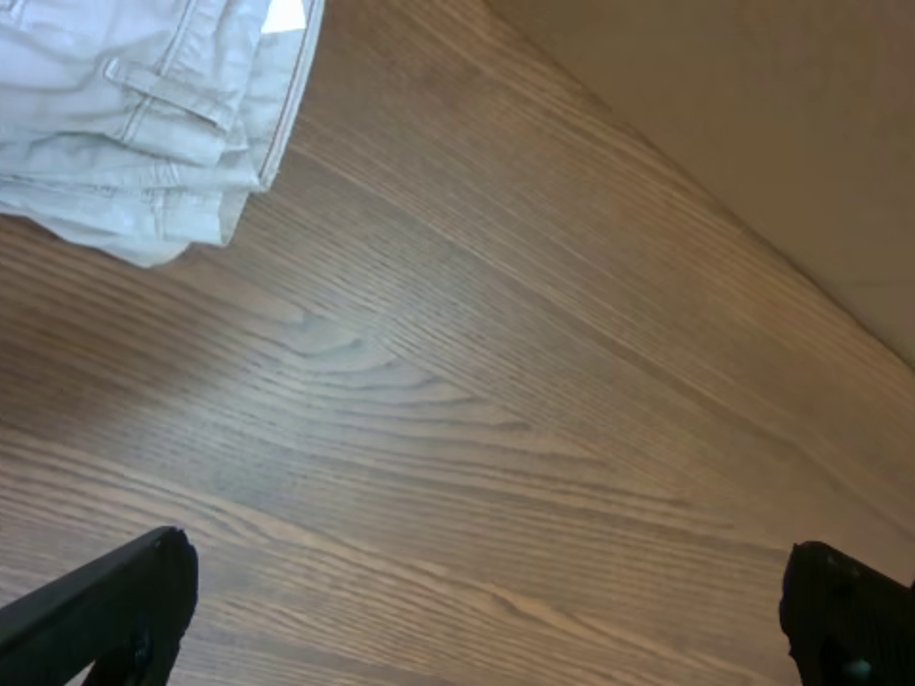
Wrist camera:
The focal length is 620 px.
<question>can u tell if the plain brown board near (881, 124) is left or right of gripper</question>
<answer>right</answer>
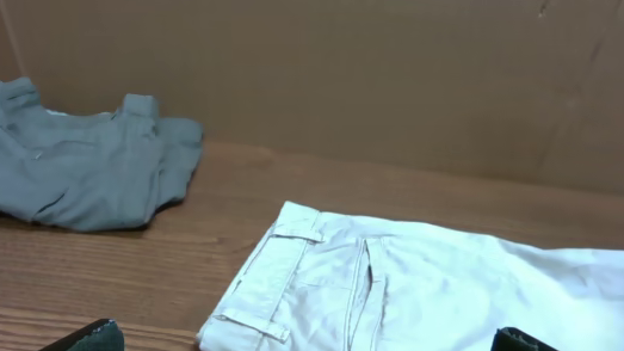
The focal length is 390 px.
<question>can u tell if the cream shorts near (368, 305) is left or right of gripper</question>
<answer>right</answer>
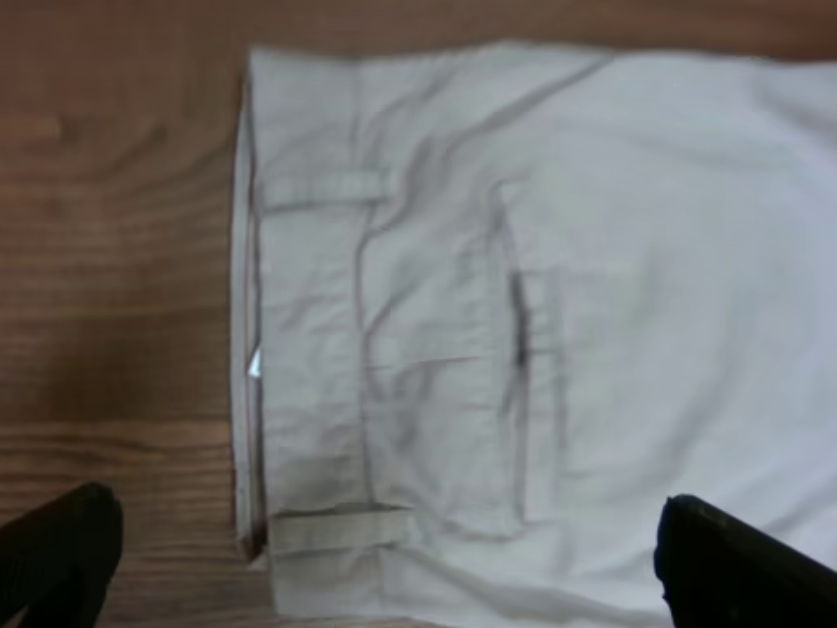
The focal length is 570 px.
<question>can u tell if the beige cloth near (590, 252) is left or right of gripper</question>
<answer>right</answer>
